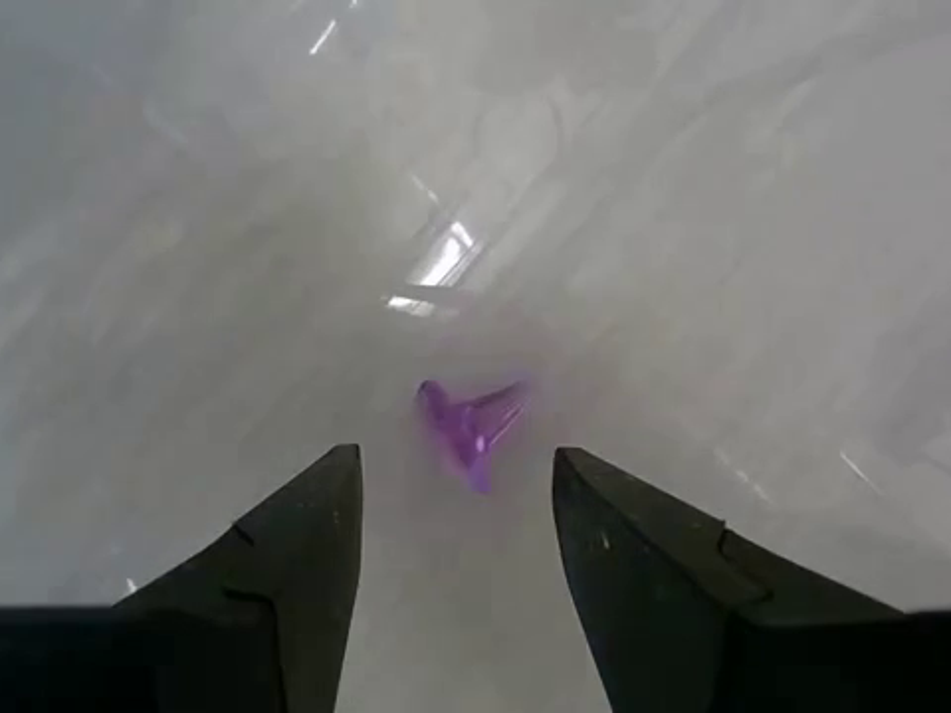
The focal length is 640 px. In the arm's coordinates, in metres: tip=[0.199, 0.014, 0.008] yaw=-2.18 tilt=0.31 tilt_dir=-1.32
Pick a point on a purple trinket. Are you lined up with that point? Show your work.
Purple trinket: at (468, 424)
Going straight down, the gripper lands at: (435, 449)
Offset right in the picture: about 0.007 m
Offset up in the picture: about 0.005 m
Picture right, in the arm's axes = (cos(yaw), sin(yaw)) = (cos(-2.18), sin(-2.18)) = (-0.572, -0.820)
Picture up, in the arm's axes = (-sin(yaw), cos(yaw)) = (0.820, -0.572)
Move = offset right * picture right + offset up * picture up = 0.007 * (-0.572, -0.820) + 0.005 * (0.820, -0.572) = (0.000, -0.009) m
New position = tip + move = (0.199, 0.014) + (0.000, -0.009) = (0.199, 0.005) m
Distance to move = sqrt(0.000^2 + (-0.009)^2) = 0.009 m
Lined up (within 0.02 m)? 0.009 < 0.02, so yes
